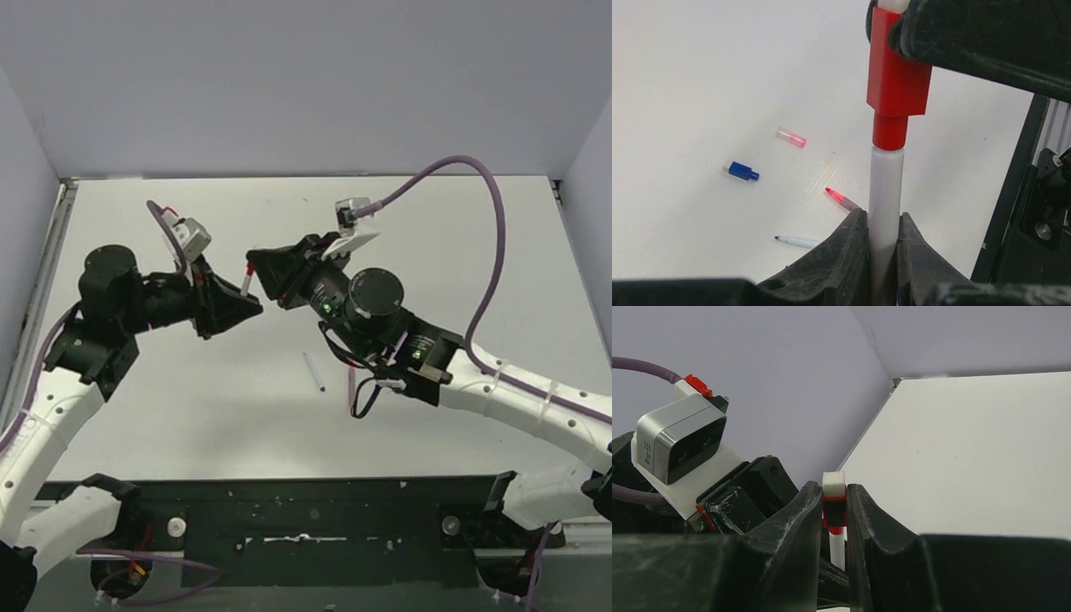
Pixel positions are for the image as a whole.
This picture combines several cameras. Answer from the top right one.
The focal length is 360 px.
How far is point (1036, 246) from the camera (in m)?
0.539
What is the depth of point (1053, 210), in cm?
57.9
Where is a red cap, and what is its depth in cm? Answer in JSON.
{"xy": [897, 78], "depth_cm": 8.5}
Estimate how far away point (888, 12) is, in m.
0.081
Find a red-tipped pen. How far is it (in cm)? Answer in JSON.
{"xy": [885, 181], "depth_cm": 9.9}
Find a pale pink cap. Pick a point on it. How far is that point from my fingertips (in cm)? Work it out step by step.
Where the fingertips would meet: pixel (884, 216), depth ≈ 14.9 cm
Pale pink cap: pixel (791, 137), depth ≈ 47.6 cm
Forward = object depth − fingertip depth = 47.6 − 14.9 = 32.7 cm
Right of the fingertips ≈ -13.4 cm
Down from the fingertips ≈ -6.9 cm
Straight-line distance = √(forward² + right² + down²) = √(32.7² + (-13.4)² + (-6.9)²) = 36.0 cm
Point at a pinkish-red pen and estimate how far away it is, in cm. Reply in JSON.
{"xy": [842, 199], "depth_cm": 45.6}
